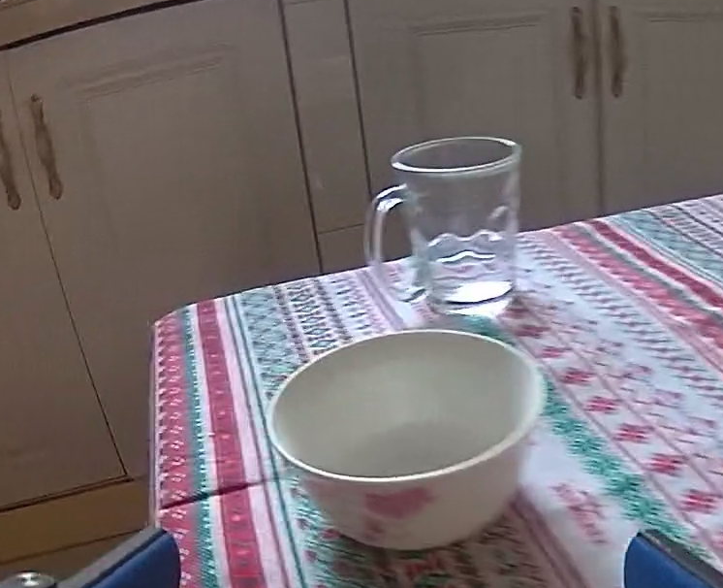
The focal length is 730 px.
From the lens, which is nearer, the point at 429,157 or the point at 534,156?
the point at 429,157

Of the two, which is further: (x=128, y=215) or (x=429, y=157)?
(x=128, y=215)

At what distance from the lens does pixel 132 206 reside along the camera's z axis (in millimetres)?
953

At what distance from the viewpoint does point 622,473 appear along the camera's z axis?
11.62 inches

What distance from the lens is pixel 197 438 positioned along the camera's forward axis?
0.370 metres

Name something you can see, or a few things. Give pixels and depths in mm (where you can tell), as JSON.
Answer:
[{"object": "pink flower", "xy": [401, 505], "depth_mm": 242}, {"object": "patterned tablecloth", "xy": [654, 393], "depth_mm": 348}, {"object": "little water", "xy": [460, 227]}]

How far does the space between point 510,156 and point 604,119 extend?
74.2 centimetres

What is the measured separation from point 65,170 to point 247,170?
9.87 inches

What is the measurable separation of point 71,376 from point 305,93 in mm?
527

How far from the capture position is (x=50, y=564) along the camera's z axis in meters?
1.069

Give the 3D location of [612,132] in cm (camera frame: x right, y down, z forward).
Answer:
(39.2, -26.3, 108.5)

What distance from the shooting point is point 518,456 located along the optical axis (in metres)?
0.254

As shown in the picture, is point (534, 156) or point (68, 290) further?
point (534, 156)

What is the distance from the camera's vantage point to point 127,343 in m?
1.018

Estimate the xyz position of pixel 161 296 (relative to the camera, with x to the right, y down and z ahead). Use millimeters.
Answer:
(-286, 0, 1009)

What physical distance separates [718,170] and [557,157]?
327 mm

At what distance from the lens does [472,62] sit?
0.999 metres

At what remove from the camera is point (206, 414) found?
391 mm
